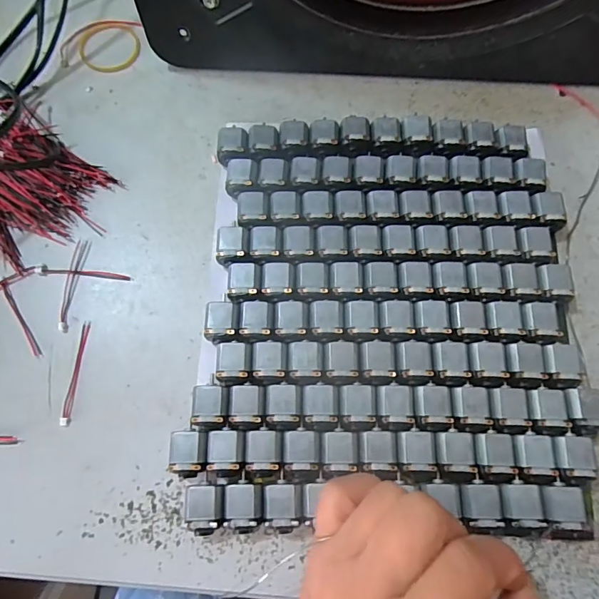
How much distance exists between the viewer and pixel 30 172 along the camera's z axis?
0.285 meters

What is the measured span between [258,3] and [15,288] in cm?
23.1

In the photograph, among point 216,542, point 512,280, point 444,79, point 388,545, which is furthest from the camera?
point 444,79

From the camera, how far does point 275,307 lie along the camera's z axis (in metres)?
0.254

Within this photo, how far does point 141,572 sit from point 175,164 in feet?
0.788

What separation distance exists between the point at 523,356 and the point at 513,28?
7.91 inches

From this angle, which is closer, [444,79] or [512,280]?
[512,280]

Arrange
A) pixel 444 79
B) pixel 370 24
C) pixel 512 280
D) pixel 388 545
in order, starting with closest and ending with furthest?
pixel 388 545 → pixel 512 280 → pixel 370 24 → pixel 444 79

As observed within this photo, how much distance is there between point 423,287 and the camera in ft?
0.830

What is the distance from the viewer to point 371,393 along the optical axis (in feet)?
0.780

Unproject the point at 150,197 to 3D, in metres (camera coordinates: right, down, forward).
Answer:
(-0.097, -0.067, 0.294)

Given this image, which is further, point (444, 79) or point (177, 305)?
point (444, 79)

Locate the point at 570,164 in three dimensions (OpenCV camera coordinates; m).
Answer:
(0.176, -0.087, 0.290)

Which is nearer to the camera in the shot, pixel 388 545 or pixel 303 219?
pixel 388 545

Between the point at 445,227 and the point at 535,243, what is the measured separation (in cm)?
5.2

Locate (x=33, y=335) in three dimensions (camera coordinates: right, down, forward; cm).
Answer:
(-15.8, 2.1, 26.7)

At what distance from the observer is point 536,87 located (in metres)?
0.310

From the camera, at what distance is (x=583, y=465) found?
0.221 m

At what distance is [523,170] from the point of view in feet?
0.899

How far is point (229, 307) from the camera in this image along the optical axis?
25.7cm

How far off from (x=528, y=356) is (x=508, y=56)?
0.197 meters

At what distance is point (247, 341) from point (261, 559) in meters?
0.111

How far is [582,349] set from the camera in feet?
0.836
